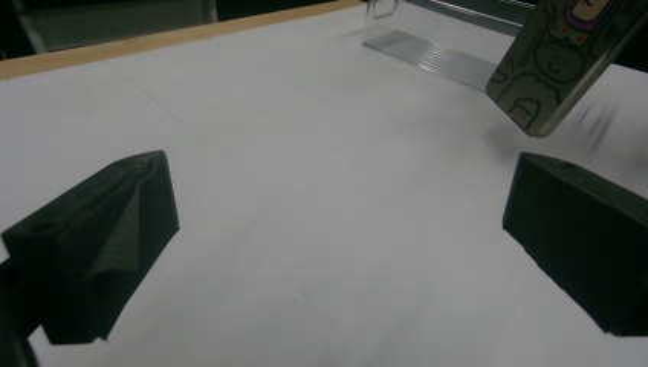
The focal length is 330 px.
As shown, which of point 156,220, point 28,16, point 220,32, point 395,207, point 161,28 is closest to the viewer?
point 156,220

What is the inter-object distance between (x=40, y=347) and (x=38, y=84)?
0.266 meters

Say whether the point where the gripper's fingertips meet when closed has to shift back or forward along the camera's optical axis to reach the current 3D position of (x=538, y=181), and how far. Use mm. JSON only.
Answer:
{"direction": "back", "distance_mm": 27}

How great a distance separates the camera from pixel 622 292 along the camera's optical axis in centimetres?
6.3

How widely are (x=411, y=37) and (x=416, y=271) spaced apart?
0.308 m

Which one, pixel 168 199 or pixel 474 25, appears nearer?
pixel 168 199

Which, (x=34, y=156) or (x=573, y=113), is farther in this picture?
(x=573, y=113)

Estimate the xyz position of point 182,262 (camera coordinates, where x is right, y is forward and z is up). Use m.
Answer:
(-0.075, 0.176, -0.042)

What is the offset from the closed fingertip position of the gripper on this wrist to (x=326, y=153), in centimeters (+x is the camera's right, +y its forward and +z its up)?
(-0.3, 15.0, 1.9)

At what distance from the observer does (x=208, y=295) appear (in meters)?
0.163

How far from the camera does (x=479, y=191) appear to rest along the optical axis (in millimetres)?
242

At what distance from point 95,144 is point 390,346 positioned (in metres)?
0.240

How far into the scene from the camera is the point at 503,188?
246 mm

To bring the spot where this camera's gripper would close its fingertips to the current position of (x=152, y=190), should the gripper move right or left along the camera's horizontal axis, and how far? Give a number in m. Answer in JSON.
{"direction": "left", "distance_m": 0.043}

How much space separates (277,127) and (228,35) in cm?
22.0

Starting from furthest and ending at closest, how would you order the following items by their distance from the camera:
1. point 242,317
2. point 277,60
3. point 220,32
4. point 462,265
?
point 220,32 > point 277,60 > point 462,265 > point 242,317

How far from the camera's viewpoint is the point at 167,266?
6.81 inches

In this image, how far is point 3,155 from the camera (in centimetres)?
22.3

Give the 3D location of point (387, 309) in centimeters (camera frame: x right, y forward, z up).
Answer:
(3.2, 16.6, -6.3)

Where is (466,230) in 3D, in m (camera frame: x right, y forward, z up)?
(0.092, 0.212, -0.030)

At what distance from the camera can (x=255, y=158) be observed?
0.246 meters

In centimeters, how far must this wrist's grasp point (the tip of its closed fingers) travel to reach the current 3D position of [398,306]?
9.6

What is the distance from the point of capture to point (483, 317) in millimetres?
168

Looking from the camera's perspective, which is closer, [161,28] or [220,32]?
[220,32]

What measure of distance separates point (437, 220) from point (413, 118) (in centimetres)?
12.9

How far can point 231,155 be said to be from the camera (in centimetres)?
24.6

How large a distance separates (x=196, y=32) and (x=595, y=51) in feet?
1.466
